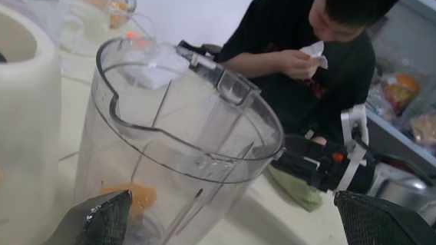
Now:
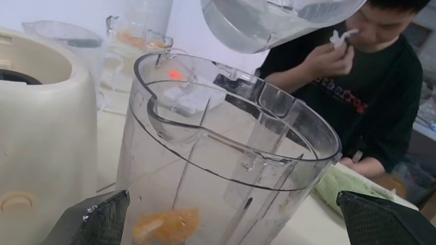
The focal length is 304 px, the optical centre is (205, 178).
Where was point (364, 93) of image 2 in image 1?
[320, 75]
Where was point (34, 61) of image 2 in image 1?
out of view
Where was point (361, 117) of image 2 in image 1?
[317, 101]
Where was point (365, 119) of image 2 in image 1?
[319, 100]
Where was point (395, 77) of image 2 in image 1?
[349, 63]
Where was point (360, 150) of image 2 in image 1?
[312, 130]
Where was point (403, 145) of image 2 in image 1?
hidden
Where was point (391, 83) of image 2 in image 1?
[345, 68]
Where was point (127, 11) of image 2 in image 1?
out of view
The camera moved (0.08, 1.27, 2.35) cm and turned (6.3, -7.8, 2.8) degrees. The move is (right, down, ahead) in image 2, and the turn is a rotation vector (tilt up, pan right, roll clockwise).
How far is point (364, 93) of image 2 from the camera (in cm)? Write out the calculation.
Same point in image 1: (320, 75)
Lens distortion: small
Without the rotation = (320, 75) rotated by (-6.3, 7.8, -2.8) degrees = (361, 99)
Shift in y = 99 - 93 = 6 px, too small to triangulate
Depth by eye: about 85.8 cm
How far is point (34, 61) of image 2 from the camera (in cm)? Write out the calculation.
Same point in image 1: out of view, so can't triangulate
Depth by eye: about 23.3 cm
